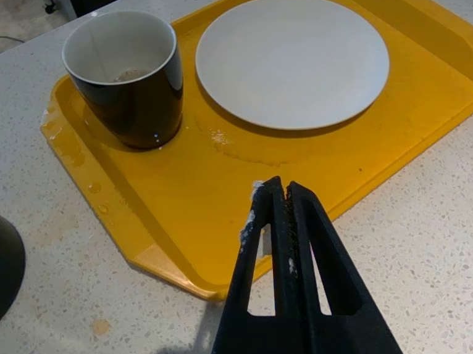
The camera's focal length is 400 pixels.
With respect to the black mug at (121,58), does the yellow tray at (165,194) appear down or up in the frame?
down
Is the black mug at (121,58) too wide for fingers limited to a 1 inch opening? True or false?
true
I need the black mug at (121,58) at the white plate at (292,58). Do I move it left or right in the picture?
right
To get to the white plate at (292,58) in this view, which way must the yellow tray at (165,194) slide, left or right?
right
